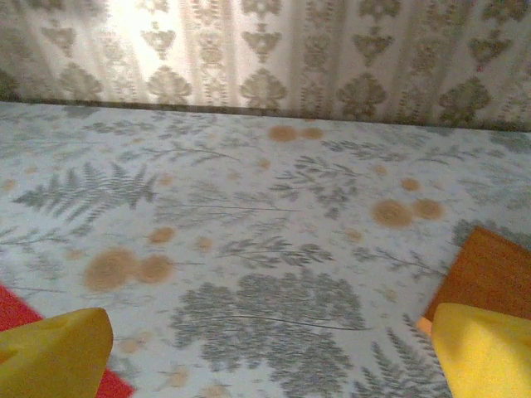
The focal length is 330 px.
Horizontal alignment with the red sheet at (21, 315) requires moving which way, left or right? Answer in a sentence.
I'd say left.

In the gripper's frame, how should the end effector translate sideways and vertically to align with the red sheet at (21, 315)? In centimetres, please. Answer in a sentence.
The gripper should go 20.6cm to the left and 12.9cm down.

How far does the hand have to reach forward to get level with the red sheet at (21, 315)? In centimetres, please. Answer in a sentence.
The red sheet at (21, 315) is 13.3cm ahead.

